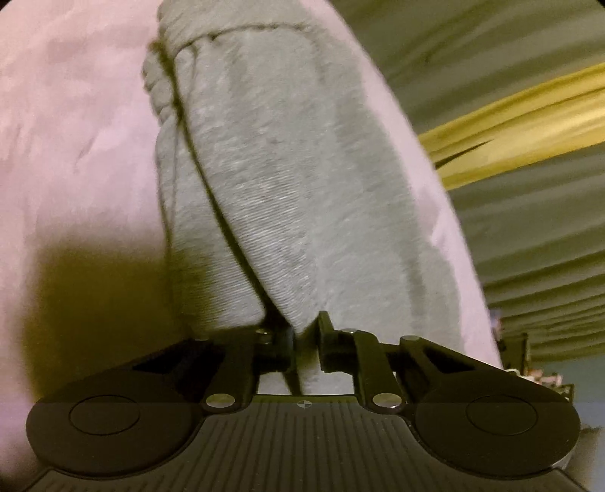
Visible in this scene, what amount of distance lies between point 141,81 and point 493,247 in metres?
1.40

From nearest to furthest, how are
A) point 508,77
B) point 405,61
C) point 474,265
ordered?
1. point 508,77
2. point 405,61
3. point 474,265

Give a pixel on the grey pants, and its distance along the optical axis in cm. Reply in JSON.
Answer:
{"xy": [272, 181], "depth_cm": 12.2}

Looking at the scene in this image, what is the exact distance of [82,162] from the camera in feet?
0.33

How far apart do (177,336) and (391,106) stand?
16.60 inches

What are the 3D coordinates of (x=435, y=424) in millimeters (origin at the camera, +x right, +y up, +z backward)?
(28, -38, -50)

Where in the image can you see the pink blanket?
(68,144)

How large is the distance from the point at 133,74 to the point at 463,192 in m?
1.24

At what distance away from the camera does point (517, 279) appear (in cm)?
113.2

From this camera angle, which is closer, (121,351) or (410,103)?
(121,351)

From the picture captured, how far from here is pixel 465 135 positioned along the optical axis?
90.6cm

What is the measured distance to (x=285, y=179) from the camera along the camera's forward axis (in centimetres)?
12.6

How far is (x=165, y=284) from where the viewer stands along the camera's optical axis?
0.402 ft

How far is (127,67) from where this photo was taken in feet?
0.40

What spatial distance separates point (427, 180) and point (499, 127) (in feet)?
2.54

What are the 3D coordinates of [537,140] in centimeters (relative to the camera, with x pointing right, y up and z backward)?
(87.0, 43.1, -74.5)

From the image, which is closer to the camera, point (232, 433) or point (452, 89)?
point (232, 433)

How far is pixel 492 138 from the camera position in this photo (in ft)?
2.78

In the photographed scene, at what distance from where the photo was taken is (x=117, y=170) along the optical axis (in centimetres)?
11.3
